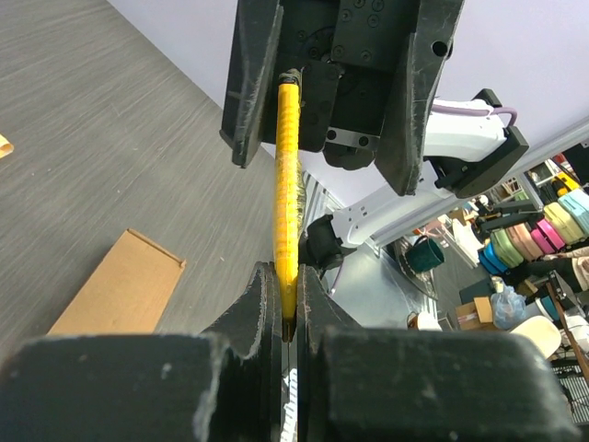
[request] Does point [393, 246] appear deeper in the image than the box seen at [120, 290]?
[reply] yes
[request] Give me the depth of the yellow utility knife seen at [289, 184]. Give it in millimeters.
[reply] Depth: 142 mm.
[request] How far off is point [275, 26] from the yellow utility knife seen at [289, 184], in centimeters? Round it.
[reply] ~8 cm
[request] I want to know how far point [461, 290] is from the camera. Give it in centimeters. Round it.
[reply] Somewhere near 352 cm.
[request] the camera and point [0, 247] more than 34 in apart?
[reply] no
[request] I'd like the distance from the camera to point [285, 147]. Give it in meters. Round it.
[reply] About 0.15 m.
